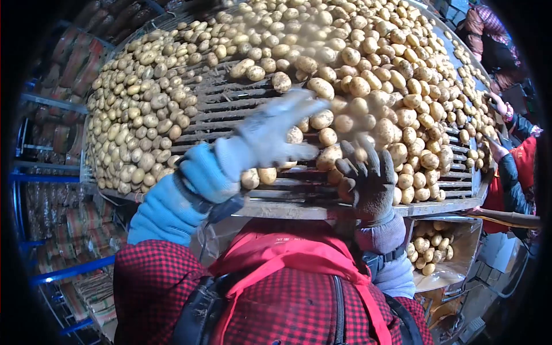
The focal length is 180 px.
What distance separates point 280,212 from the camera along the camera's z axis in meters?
0.378

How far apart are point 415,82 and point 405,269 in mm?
448

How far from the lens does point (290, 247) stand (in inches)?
10.14

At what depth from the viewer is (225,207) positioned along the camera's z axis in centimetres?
27.6

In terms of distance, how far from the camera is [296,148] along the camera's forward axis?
0.259m

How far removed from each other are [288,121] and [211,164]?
0.385 ft

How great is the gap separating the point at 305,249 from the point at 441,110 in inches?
20.16

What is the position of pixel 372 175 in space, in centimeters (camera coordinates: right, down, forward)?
(18.4, -0.1, 31.6)

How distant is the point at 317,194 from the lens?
0.422m

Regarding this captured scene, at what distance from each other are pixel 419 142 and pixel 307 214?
1.193 ft

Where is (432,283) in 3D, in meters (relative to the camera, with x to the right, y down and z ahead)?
(0.537, 0.377, 0.347)

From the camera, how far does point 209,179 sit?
209 mm

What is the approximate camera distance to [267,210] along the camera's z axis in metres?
0.381

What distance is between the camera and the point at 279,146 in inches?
9.66

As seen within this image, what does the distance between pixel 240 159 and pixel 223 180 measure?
0.120 ft

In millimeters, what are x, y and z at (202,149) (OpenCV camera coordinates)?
(-104, -36, 222)

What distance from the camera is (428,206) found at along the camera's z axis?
34.1cm
